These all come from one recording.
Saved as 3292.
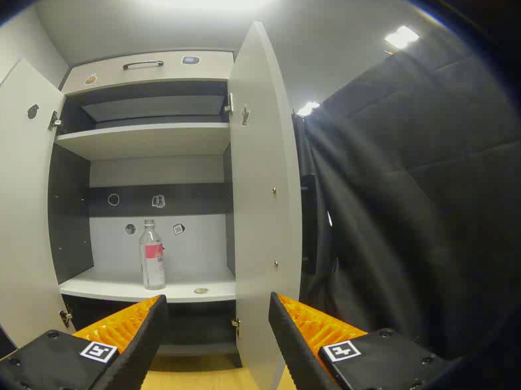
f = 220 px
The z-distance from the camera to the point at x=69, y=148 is 419 millimeters.
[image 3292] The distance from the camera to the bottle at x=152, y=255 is 423 millimeters.
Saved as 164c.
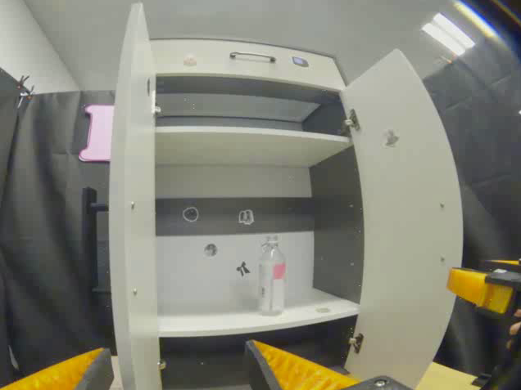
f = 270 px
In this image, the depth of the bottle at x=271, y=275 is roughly 574 millimeters.
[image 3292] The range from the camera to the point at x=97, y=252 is 573 millimeters.
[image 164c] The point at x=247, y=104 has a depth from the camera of 760 millimeters.
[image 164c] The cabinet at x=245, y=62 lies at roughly 618 millimeters from the camera.
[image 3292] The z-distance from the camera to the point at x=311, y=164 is 1296 millimeters.
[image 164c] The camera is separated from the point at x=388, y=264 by 515 millimeters.
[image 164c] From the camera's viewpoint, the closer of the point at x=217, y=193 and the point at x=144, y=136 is the point at x=144, y=136.
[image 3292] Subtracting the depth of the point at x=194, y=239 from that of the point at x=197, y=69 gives -215 millimeters.
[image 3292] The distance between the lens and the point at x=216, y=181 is 746 millimeters.
